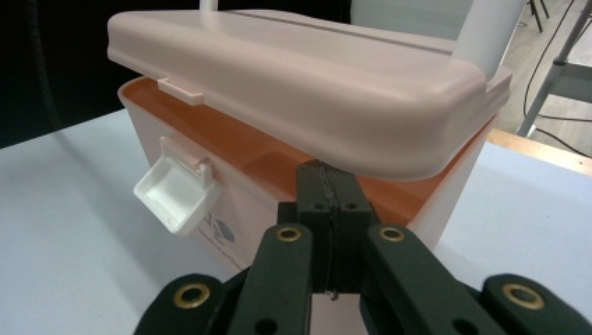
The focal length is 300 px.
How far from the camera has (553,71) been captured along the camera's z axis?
1289 mm

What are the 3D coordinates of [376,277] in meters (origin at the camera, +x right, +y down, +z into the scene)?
(0.017, 0.024, 0.065)

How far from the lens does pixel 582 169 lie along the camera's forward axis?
0.362 metres

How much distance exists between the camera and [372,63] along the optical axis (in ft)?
0.284

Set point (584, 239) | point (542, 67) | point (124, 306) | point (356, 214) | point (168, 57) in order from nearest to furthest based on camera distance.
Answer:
point (356, 214) → point (168, 57) → point (124, 306) → point (584, 239) → point (542, 67)

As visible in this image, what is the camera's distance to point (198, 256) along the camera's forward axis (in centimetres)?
25.1

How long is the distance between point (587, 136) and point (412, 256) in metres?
2.064

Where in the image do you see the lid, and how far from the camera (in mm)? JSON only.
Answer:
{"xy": [314, 84], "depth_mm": 79}

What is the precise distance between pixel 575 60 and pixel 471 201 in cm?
280.9

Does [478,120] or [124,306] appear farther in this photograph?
[124,306]

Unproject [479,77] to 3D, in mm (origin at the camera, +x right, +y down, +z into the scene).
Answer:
(54, -26, 89)

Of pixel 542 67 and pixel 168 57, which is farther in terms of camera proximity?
pixel 542 67

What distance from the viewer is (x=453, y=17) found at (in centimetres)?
140.1

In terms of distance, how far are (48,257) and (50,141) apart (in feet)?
0.691

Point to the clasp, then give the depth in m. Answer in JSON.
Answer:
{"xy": [176, 193], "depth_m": 0.157}

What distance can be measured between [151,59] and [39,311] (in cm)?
20.6

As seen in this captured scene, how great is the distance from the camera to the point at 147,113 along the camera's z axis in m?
0.183

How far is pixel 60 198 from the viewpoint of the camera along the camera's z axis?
1.009 ft

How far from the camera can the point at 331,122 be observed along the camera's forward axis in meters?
0.079
